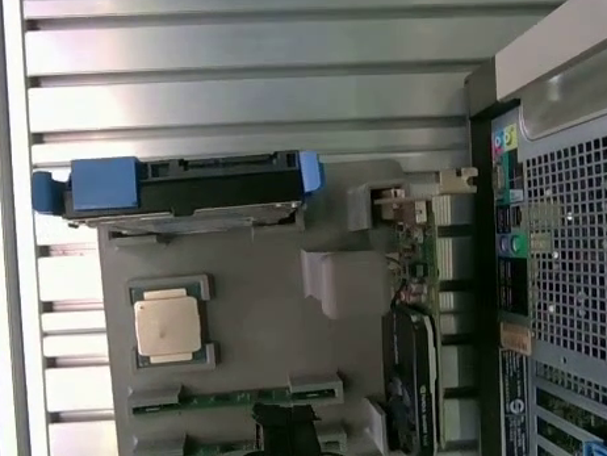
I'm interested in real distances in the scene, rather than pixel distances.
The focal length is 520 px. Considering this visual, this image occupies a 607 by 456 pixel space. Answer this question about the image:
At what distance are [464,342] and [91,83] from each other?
0.329m

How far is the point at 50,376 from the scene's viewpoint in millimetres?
350

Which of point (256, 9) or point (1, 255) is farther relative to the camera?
point (256, 9)

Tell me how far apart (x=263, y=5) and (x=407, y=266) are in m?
0.214

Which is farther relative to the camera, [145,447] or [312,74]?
[312,74]

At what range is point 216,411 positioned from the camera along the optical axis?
35.4cm

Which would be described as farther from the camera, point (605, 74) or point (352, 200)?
point (352, 200)

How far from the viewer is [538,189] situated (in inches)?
12.75

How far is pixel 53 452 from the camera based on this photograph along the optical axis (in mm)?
348

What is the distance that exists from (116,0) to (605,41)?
0.304 meters

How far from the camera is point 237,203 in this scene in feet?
0.705

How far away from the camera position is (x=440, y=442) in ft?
0.983

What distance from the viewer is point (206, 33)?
374 millimetres

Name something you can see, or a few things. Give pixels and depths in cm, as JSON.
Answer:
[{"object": "ram", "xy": [238, 396], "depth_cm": 34.7}, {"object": "grey moulded plastic parts holder", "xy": [251, 321], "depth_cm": 35.9}]

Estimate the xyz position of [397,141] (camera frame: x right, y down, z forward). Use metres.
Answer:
(0.067, -0.062, 0.386)

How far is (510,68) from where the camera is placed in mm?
319

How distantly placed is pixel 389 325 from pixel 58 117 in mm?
269

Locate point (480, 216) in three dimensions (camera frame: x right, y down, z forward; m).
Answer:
(0.123, -0.008, 0.373)
